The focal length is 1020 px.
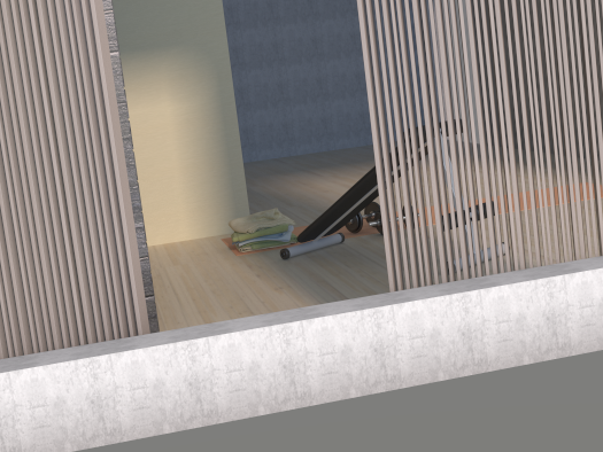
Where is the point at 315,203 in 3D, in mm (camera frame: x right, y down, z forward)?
(112, -183, 8278)

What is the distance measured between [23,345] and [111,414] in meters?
0.42

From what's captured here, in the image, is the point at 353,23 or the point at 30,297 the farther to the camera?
the point at 353,23

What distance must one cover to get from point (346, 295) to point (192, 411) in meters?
1.60

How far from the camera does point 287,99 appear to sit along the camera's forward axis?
12.6 m

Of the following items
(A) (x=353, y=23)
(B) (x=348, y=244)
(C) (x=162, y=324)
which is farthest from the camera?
(A) (x=353, y=23)

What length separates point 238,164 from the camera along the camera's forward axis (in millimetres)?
7246

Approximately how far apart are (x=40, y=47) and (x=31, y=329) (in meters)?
0.99

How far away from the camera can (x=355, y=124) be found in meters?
12.8

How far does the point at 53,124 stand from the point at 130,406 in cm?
101

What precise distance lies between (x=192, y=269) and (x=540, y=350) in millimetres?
2829

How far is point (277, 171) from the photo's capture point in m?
11.1

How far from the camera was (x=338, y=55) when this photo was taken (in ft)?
41.5

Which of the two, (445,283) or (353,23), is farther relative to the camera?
(353,23)

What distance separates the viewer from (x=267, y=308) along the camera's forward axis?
4.94 m

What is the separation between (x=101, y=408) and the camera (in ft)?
11.4

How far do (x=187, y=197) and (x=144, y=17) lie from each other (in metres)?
1.29

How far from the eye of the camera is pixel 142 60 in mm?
7006

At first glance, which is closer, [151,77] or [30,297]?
[30,297]

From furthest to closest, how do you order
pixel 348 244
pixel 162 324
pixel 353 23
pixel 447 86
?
pixel 353 23, pixel 348 244, pixel 162 324, pixel 447 86

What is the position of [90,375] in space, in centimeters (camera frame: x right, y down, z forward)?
(-71, 50, 345)

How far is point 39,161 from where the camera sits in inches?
139

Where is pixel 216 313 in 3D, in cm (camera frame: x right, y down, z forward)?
(-41, 42, 495)
